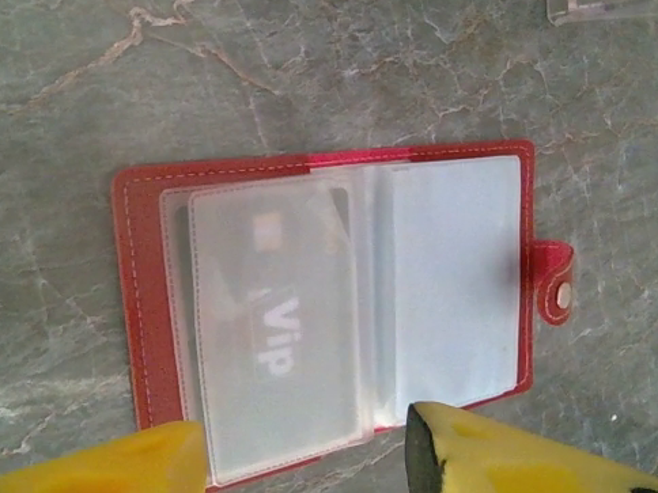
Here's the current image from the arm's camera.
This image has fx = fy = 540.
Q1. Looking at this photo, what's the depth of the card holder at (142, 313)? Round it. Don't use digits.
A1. Fifteen centimetres.

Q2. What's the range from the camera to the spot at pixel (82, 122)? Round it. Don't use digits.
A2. Fourteen centimetres.

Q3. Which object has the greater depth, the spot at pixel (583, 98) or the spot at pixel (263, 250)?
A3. The spot at pixel (583, 98).

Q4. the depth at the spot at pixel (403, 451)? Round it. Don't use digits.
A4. Twenty-two centimetres.

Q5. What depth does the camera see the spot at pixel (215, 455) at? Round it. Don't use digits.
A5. Sixteen centimetres.

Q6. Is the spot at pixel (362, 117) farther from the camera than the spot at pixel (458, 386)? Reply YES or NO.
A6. NO.

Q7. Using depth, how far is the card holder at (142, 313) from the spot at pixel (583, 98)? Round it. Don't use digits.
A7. Nineteen centimetres.

